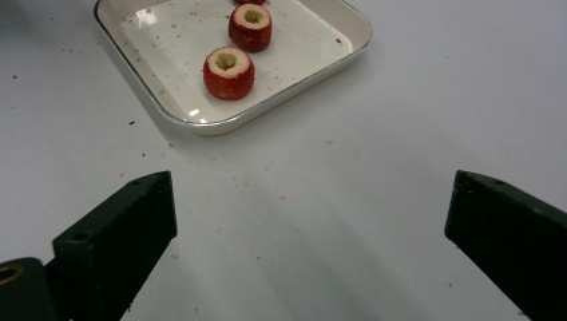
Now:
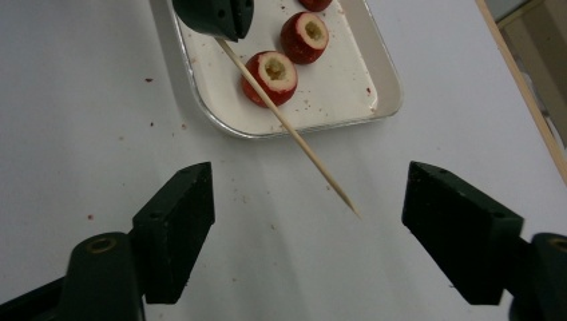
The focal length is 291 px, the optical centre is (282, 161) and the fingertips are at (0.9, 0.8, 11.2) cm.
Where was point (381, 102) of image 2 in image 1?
[354, 43]
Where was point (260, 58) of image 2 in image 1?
[208, 59]
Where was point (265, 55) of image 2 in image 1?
[213, 55]
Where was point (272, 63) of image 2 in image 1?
[223, 58]
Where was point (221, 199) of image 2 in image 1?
[221, 192]
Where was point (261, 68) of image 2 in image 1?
[211, 66]
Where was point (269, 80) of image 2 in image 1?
[222, 72]
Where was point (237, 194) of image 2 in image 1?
[237, 181]
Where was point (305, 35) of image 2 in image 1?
[246, 23]
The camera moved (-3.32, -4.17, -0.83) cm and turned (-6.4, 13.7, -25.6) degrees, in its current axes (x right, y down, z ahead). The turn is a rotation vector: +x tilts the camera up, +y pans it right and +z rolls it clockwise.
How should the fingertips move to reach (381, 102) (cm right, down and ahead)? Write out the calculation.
In image 1: (354, 43)
Lens distortion: small
With the camera's turn undone = (354, 43) rotated by (6.4, -13.7, 25.6) degrees = (337, 40)
Parallax in y = 40 − 102 = -62 px
Pixels from centre = 40 − 161 = -121 px
Depth = (focal length × move down − pixels from centre × move ahead) / parallax = (291 × (-4.17) − (-121) × (-0.83)) / (-62) = (-1213.47 − 100.43) / (-62) = -1313.9 / (-62) = 21.2 cm
Right of the camera = (x − centre x) × depth / focal length = (381 − 282) × 21.2 / 291 = 7.2 cm
Down from the camera = (y − centre y) × depth / focal length = (102 − 161) × 21.2 / 291 = -4.3 cm
Offset = (right, down, depth) − fingertips = (7.2, -4.3, 21.2) − (0.9, 0.8, 11.2) = (6.3, -5.1, 10.0) cm
Would the fingertips close on that exact spot? no
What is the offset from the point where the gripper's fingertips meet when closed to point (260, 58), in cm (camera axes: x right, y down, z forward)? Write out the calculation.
In image 1: (208, 59)
Lens distortion: small
With the camera's turn undone = (208, 59) rotated by (6.4, -13.7, 25.6) degrees = (192, -30)
Parallax in y = -30 − 58 = -88 px
Pixels from centre = -30 − 161 = -191 px
Depth = (focal length × move down − pixels from centre × move ahead) / parallax = (291 × (-4.17) − (-191) × (-0.83)) / (-88) = (-1213.47 − 158.53) / (-88) = -1372 / (-88) = 15.6 cm
Right of the camera = (x − centre x) × depth / focal length = (260 − 282) × 15.6 / 291 = -1.2 cm
Down from the camera = (y − centre y) × depth / focal length = (58 − 161) × 15.6 / 291 = -5.5 cm
Offset = (right, down, depth) − fingertips = (-1.2, -5.5, 15.6) − (0.9, 0.8, 11.2) = (-2.1, -6.3, 4.4) cm
Would the fingertips close on that exact spot? no
